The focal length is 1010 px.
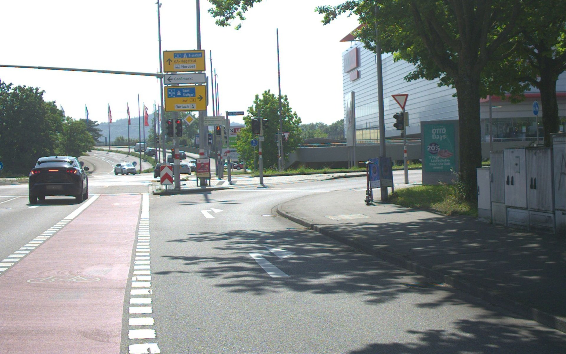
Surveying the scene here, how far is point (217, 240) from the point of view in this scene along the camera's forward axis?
62.4ft

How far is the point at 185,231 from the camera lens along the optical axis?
70.3 feet

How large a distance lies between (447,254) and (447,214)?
8.24m

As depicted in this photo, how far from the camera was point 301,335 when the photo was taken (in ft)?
28.5

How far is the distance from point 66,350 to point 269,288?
409 cm

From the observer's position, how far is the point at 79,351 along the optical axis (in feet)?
25.9

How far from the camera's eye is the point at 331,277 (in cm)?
1299

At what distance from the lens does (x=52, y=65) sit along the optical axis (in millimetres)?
46217

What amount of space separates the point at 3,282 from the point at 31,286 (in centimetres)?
57

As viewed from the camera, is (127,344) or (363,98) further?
(363,98)

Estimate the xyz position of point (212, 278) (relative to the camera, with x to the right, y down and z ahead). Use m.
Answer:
(-0.87, 1.33, 12.91)

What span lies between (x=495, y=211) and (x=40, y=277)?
33.5ft

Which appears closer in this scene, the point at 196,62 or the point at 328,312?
the point at 328,312

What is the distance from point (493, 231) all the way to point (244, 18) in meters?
10.6

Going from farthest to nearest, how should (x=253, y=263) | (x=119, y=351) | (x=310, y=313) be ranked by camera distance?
1. (x=253, y=263)
2. (x=310, y=313)
3. (x=119, y=351)

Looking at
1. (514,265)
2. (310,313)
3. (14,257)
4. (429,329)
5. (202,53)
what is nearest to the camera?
(429,329)

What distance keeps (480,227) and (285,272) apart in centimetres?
675

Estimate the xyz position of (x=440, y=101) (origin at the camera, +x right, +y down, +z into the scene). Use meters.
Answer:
(6.80, -3.03, 43.13)

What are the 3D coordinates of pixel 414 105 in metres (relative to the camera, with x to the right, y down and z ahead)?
(5.68, -2.88, 42.92)

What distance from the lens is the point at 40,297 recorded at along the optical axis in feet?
36.6

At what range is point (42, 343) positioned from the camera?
27.2 ft

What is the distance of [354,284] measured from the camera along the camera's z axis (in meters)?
12.2
